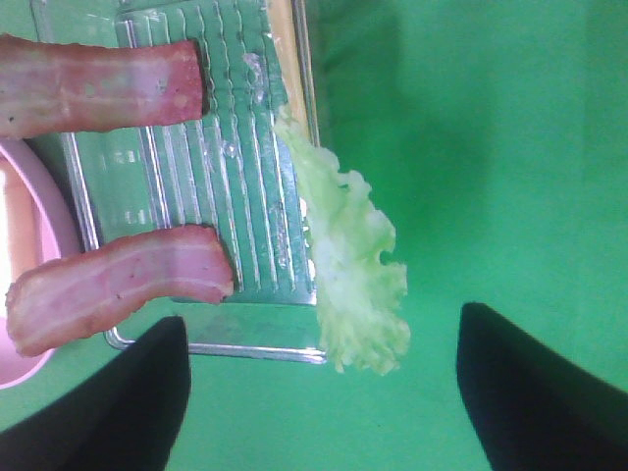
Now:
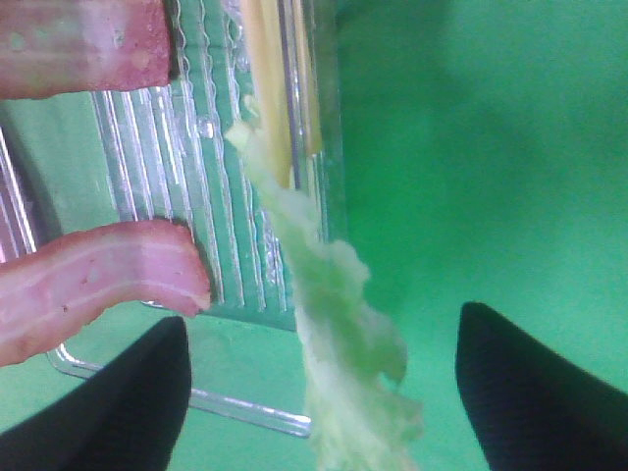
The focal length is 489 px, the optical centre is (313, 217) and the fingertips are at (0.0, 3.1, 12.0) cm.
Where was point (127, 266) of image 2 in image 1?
[163, 266]
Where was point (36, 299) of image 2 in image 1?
[99, 287]
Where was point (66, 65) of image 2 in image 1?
[122, 107]
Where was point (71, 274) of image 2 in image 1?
[123, 269]
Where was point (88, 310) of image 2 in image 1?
[135, 300]
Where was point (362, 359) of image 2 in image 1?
[368, 249]
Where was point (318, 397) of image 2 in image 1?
[334, 314]
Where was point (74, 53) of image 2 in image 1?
[127, 99]
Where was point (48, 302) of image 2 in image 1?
[107, 290]
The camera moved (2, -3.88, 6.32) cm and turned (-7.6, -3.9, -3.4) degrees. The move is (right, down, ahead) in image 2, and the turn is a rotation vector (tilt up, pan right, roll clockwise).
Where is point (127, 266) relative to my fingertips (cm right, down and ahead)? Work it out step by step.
Same point in image 1: (163, 266)
Lens distortion: small
With the camera's turn undone = (163, 266) rotated by (7.6, 3.9, 3.4) degrees = (199, 193)
Disparity in y = 193 - 266 = -73 px
Pixels from centre = 193 - 217 = -24 px
Depth = (focal length * move down - pixels from centre * move ahead) / disparity = (489 * (-3.88) - (-24) * 6.32) / (-73) = (-1897.32 - (-151.68)) / (-73) = -1745.64 / (-73) = 23.9 cm
Right of the camera = (x - centre x) * depth / focal length = (127 - 313) * 23.9 / 489 = -9.1 cm
Down from the camera = (y - centre y) * depth / focal length = (266 - 217) * 23.9 / 489 = 2.4 cm
Offset = (right, down, depth) - fingertips = (-9.1, 2.4, 23.9) - (0.0, 3.1, 12.0) = (-9.1, -0.7, 11.9) cm
If I closed now, would that point be between the fingertips? no
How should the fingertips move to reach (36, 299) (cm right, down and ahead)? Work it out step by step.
Same point in image 1: (99, 287)
Lens distortion: small
With the camera's turn undone = (99, 287) rotated by (7.6, 3.9, 3.4) degrees = (137, 209)
Disparity in x = 137 - 36 = 101 px
Pixels from centre = 137 - 313 = -176 px
Depth = (focal length * move right - pixels from centre * move ahead) / disparity = (489 * 2 - (-176) * 6.32) / 101 = (978 - (-1112.32)) / 101 = 2090.32 / 101 = 20.7 cm
Right of the camera ≈ -11.5 cm
Down from the camera ≈ 3.5 cm
Offset = (right, down, depth) - fingertips = (-11.5, 3.5, 20.7) - (0.0, 3.1, 12.0) = (-11.5, 0.4, 8.7) cm
If I closed now, would that point be between the fingertips? no
